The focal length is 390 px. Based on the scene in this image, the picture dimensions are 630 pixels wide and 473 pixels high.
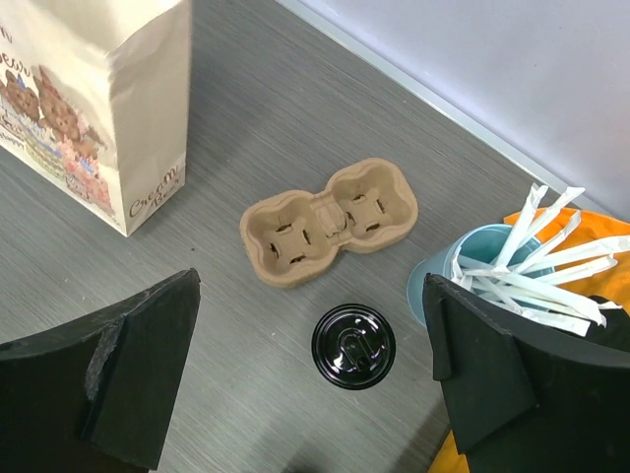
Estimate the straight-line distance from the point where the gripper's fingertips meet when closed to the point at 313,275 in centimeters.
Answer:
31.0

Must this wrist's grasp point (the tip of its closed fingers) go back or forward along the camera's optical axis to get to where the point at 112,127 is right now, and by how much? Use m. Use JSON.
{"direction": "forward", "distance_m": 0.183}

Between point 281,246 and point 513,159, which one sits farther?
point 513,159

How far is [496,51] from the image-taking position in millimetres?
498

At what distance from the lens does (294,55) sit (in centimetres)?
60.6

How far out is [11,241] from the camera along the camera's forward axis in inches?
20.06

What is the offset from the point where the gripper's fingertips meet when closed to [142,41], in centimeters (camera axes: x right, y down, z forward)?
(-13.2, -16.8, 14.6)

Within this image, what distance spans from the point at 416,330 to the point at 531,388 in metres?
0.450

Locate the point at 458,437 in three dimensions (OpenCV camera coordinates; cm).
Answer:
(4.1, 5.9, 11.1)

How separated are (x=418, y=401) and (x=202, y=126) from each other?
1.580ft

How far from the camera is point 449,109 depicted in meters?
0.597

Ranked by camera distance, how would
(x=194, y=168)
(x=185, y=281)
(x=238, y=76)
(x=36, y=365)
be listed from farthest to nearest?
1. (x=238, y=76)
2. (x=194, y=168)
3. (x=185, y=281)
4. (x=36, y=365)

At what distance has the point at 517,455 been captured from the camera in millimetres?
82

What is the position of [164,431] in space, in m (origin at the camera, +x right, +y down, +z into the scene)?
(-0.047, 0.060, 0.118)

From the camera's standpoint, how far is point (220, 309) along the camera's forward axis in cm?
50.0

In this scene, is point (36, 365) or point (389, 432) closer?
point (36, 365)

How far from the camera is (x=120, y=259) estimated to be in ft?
1.675

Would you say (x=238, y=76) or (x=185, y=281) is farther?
(x=238, y=76)

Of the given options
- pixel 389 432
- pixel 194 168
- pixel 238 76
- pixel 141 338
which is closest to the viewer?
pixel 141 338

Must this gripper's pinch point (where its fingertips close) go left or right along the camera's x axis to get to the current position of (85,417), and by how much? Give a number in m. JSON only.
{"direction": "left", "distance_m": 0.044}

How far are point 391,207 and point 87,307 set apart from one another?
41.4cm

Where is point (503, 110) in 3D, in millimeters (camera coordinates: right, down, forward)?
(275, -184, 564)

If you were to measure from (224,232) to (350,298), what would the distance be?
192 mm

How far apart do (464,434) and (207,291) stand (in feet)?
1.441

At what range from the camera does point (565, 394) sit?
0.064 metres

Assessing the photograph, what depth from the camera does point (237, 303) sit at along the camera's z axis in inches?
19.80

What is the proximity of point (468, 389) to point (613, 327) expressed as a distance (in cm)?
33.1
